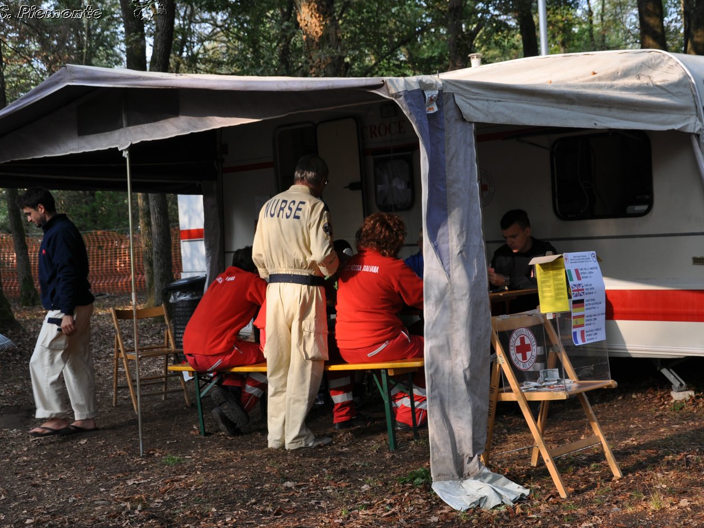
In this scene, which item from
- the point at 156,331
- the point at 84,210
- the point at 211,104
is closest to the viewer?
the point at 211,104

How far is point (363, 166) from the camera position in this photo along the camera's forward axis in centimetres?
742

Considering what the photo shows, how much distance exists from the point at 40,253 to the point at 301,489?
9.53 ft

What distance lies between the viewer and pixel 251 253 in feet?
20.3

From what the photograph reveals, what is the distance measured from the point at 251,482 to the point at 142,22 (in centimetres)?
968

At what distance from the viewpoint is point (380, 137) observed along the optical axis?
23.9ft

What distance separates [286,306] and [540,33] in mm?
5684

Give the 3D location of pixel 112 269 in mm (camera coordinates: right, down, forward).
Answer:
(-6156, 141, 21207)

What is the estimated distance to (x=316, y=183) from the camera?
562 centimetres

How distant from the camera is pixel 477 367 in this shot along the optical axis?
4.34m

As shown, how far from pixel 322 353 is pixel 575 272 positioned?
1817 millimetres

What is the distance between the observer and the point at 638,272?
19.9 feet

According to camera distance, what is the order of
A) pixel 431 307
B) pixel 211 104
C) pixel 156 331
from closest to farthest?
pixel 431 307, pixel 211 104, pixel 156 331

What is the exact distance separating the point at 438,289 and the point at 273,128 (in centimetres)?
414

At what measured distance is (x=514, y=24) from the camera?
17.3 meters

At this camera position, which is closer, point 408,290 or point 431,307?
point 431,307

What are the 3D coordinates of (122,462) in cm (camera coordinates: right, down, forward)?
(-157, 136, 563)

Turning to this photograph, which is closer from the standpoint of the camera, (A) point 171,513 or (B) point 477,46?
(A) point 171,513

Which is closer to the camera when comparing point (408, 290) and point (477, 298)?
point (477, 298)

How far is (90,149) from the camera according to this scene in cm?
598

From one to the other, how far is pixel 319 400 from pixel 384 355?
1.89 m

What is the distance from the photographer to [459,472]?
171 inches

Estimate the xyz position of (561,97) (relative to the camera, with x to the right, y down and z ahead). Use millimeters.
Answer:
(1260, -1004, 4895)
